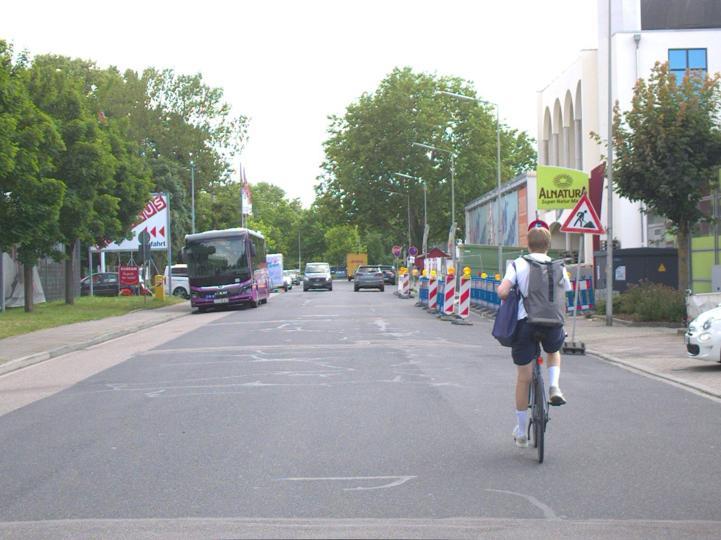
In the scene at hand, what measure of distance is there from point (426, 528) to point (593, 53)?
224ft

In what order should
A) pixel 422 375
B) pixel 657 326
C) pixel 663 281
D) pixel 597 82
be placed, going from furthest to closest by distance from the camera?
1. pixel 597 82
2. pixel 663 281
3. pixel 657 326
4. pixel 422 375

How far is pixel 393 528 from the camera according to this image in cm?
923

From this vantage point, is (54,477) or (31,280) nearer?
(54,477)

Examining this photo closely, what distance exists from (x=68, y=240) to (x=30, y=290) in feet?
31.3

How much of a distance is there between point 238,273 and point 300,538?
5230 cm

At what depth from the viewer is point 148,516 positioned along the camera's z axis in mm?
9831

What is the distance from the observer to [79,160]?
173 feet

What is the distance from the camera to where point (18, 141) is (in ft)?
117

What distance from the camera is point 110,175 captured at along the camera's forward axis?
53.2 m

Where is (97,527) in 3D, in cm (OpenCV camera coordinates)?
(-162, 157, 947)

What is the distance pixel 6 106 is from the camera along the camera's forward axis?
3640 centimetres

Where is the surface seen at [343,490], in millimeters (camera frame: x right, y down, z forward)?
(-121, 1536, 10825)

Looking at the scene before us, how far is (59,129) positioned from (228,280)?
16.1m

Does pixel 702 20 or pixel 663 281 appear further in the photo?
pixel 702 20

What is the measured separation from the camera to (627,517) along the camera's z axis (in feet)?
31.8

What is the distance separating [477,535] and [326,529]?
900 mm

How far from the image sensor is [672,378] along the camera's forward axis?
22.7 m

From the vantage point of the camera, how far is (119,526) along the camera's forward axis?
31.0 feet

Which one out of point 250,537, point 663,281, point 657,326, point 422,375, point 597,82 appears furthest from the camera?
point 597,82

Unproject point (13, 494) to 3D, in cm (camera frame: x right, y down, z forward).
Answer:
(-251, 162, 1115)

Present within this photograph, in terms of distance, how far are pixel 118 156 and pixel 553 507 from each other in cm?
4556

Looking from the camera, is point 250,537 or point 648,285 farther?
point 648,285
